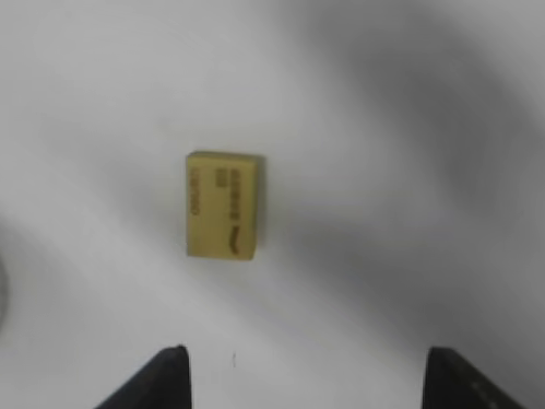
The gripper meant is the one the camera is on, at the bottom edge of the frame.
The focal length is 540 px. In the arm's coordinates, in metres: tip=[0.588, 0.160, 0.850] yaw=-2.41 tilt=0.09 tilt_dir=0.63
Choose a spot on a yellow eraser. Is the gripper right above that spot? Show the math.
Yellow eraser: at (223, 179)
Going straight down, the gripper lands at: (319, 274)
Offset right in the picture ≈ -0.029 m
Offset up in the picture ≈ 0.035 m
Picture right, in the arm's axes = (cos(yaw), sin(yaw)) = (cos(-2.41), sin(-2.41)) = (-0.744, -0.668)
Picture up, in the arm's axes = (-sin(yaw), cos(yaw)) = (0.668, -0.744)
Move = offset right × picture right + offset up × picture up = -0.029 × (-0.744, -0.668) + 0.035 × (0.668, -0.744) = (0.045, -0.007) m
Goal = tip + move = (0.588, 0.160) + (0.045, -0.007) = (0.633, 0.153) m
Distance to move = √(0.045² + (-0.007)²) = 0.046 m
Lined up (within 0.02 m)? 0.046 ≥ 0.02, so no
